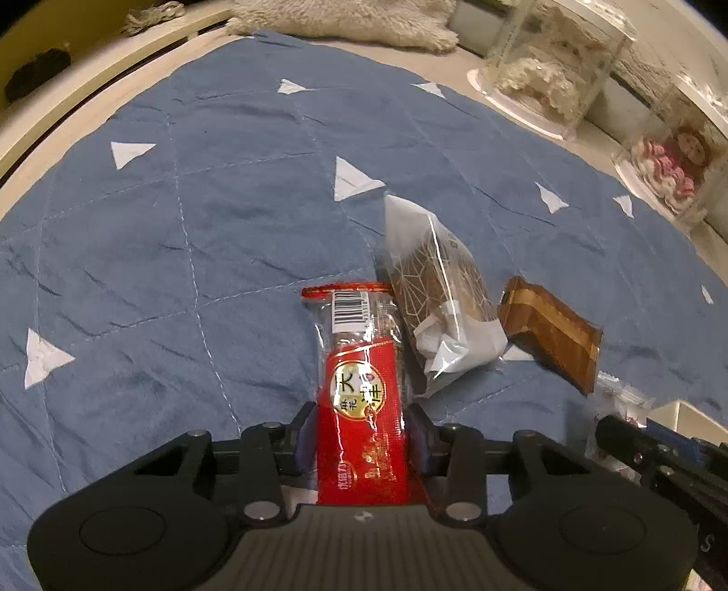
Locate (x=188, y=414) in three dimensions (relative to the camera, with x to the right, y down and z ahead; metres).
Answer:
(-0.083, 0.054, 0.138)

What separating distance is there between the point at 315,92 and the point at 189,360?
26.1cm

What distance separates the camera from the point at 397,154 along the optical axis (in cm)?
26.0

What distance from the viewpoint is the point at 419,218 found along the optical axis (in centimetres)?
16.2

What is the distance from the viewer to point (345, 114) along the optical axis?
0.270 meters

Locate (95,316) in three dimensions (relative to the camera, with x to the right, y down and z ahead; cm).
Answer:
(-14.7, 0.7, 14.4)

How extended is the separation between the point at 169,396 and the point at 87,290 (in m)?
0.086

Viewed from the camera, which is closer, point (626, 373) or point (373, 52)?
point (626, 373)

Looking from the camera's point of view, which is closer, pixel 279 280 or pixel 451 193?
pixel 279 280

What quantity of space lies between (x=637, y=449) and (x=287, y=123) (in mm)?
311

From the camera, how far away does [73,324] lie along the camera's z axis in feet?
0.452

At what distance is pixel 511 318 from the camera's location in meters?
0.205

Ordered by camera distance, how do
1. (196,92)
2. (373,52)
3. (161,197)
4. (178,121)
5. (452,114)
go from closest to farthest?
(161,197)
(178,121)
(196,92)
(452,114)
(373,52)

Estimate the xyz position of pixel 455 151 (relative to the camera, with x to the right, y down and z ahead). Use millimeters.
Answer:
(82, -132, 282)

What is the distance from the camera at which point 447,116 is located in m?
0.311

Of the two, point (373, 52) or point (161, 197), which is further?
point (373, 52)

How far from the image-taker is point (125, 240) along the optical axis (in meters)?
0.170

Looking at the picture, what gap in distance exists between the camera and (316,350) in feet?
0.561

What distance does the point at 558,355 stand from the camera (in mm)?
196

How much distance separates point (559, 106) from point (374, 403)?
0.493m

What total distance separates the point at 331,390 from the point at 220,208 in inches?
5.29

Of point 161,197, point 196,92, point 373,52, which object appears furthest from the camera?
point 373,52

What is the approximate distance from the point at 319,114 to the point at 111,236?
0.626 ft
